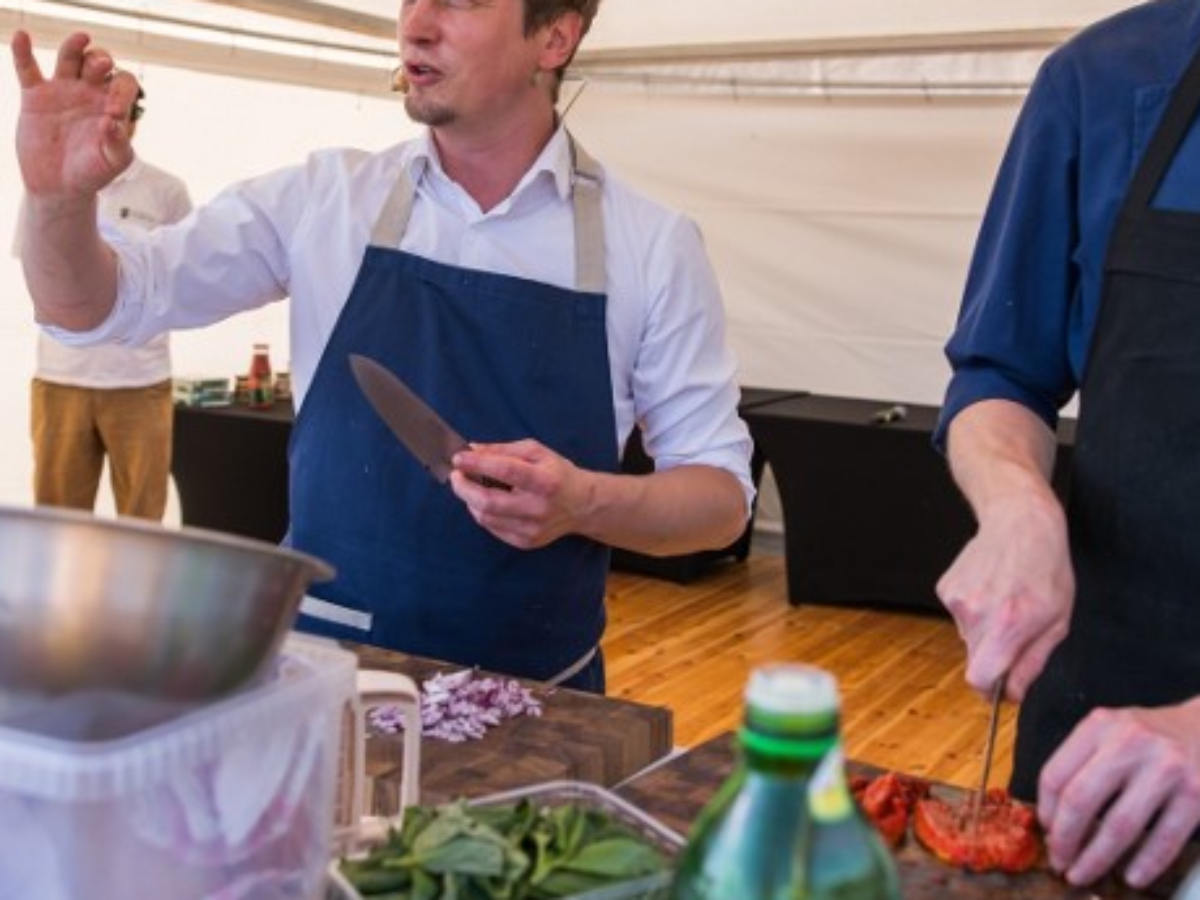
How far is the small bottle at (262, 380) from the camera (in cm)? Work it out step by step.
Endpoints: (255, 343), (265, 408)
True size: about 31.9 cm
Size in the image = sqrt((265 - 255)^2 + (408 - 343)^2) = 66 px
Focal length: about 1370 px
Depth = focal length * true size / size in the image = 1370 * 31.9 / 66 = 662.2 cm
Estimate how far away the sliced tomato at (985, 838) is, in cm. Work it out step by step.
Endpoints: (912, 834), (1041, 835)
True size: about 11.7 cm
Size in the image = sqrt((1041 - 912)^2 + (835 - 834)^2) = 129 px
Depth = focal length * true size / size in the image = 1370 * 11.7 / 129 = 124.3 cm
